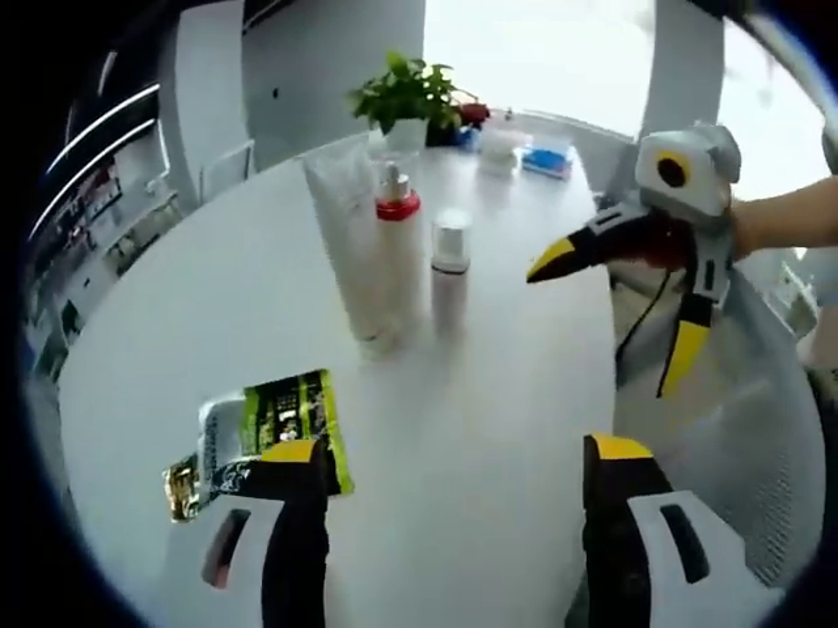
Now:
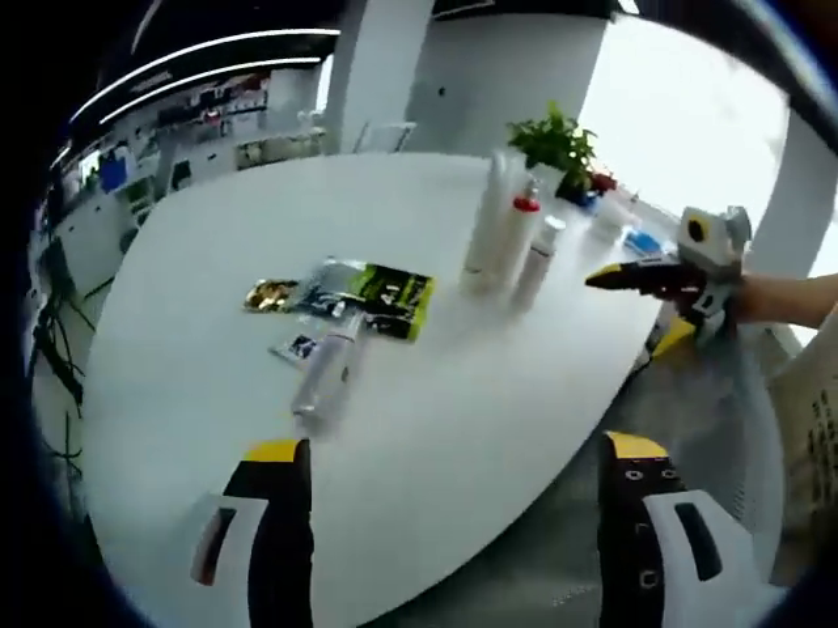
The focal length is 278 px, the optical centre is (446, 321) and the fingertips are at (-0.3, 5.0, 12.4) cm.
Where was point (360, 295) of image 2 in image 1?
[258, 449]
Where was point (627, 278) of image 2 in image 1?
[584, 254]
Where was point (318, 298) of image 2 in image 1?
[223, 477]
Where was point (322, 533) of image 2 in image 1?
out of view
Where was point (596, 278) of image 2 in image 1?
[542, 269]
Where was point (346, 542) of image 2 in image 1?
out of view
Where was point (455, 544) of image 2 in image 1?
out of view
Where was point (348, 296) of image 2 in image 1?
[248, 459]
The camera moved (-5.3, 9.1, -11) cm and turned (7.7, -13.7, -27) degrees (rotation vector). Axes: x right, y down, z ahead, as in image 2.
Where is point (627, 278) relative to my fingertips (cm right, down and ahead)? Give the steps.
Match in image 1: (584, 254)
Lens distortion: too large to triangulate
Depth ~ 26.0 cm
Right of the camera ~ 20.3 cm
Down from the camera ~ -4.9 cm
Offset = (right, down, depth) - fingertips = (20.3, -4.9, 26.0) - (-0.3, 5.0, 12.4) = (20.6, -9.9, 13.6) cm
Between the fingers? no
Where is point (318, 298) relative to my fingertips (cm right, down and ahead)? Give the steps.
Match in image 1: (223, 477)
Lens distortion: too large to triangulate
Depth ~ 29.9 cm
Right of the camera ~ -14.9 cm
Down from the camera ~ -2.6 cm
Offset = (right, down, depth) - fingertips = (-14.9, -2.6, 29.9) - (-0.3, 5.0, 12.4) = (-14.6, -7.6, 17.5) cm
Between the fingers? no
